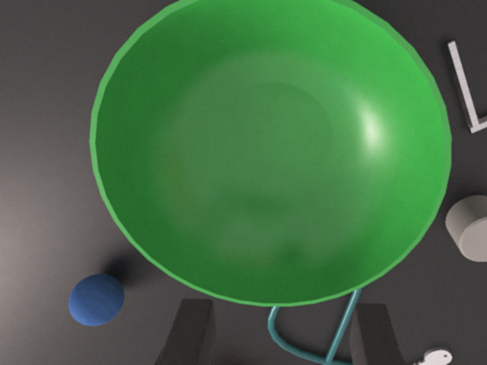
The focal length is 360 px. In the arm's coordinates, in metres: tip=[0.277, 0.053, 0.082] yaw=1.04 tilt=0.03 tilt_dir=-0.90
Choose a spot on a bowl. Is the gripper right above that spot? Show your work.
Bowl: at (270, 147)
Where the gripper would land: (291, 131)
Error right in the picture ≈ -0.015 m
Error up in the picture ≈ -0.012 m
Picture right, in the arm's axes = (cos(yaw), sin(yaw)) = (cos(1.04), sin(1.04)) = (0.506, 0.862)
Picture up, in the arm's axes = (-sin(yaw), cos(yaw)) = (-0.862, 0.506)
Move = error right × picture right + error up × picture up = -0.015 × (0.506, 0.862) + (-0.012) × (-0.862, 0.506) = (0.003, -0.019) m
Target = tip + move = (0.277, 0.053) + (0.003, -0.019) = (0.280, 0.034) m
Length of the move = √(0.003² + (-0.019)²) = 0.019 m
Lined up (within 0.02 m)? 0.019 < 0.02, so yes
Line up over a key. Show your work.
Key: at (436, 357)
Where the gripper would land: (291, 131)
Error right in the picture ≈ 0.155 m
Error up in the picture ≈ -0.238 m
Picture right, in the arm's axes = (cos(yaw), sin(yaw)) = (cos(1.04), sin(1.04)) = (0.506, 0.862)
Picture up, in the arm's axes = (-sin(yaw), cos(yaw)) = (-0.862, 0.506)
Move = error right × picture right + error up × picture up = 0.155 × (0.506, 0.862) + (-0.238) × (-0.862, 0.506) = (0.284, 0.013) m
Target = tip + move = (0.277, 0.053) + (0.284, 0.013) = (0.561, 0.066) m
Length of the move = √(0.284² + 0.013²) = 0.284 m
Lined up already (within 0.02 m)? 0.284 ≥ 0.02, so no
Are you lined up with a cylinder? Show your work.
Cylinder: at (482, 228)
Where the gripper would land: (291, 131)
Error right in the picture ≈ 0.138 m
Error up in the picture ≈ -0.058 m
Picture right, in the arm's axes = (cos(yaw), sin(yaw)) = (cos(1.04), sin(1.04)) = (0.506, 0.862)
Picture up, in the arm's axes = (-sin(yaw), cos(yaw)) = (-0.862, 0.506)
Move = error right × picture right + error up × picture up = 0.138 × (0.506, 0.862) + (-0.058) × (-0.862, 0.506) = (0.120, 0.090) m
Target = tip + move = (0.277, 0.053) + (0.120, 0.090) = (0.397, 0.143) m
Length of the move = √(0.120² + 0.090²) = 0.150 m
Lined up (within 0.02 m)? 0.150 ≥ 0.02, so no
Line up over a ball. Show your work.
Ball: at (96, 299)
Where the gripper would land: (291, 131)
Error right in the picture ≈ -0.155 m
Error up in the picture ≈ -0.139 m
Picture right, in the arm's axes = (cos(yaw), sin(yaw)) = (cos(1.04), sin(1.04)) = (0.506, 0.862)
Picture up, in the arm's axes = (-sin(yaw), cos(yaw)) = (-0.862, 0.506)
Move = error right × picture right + error up × picture up = -0.155 × (0.506, 0.862) + (-0.139) × (-0.862, 0.506) = (0.041, -0.204) m
Target = tip + move = (0.277, 0.053) + (0.041, -0.204) = (0.318, -0.151) m
Length of the move = √(0.041² + (-0.204)²) = 0.208 m
Lined up already (within 0.02 m)? 0.208 ≥ 0.02, so no
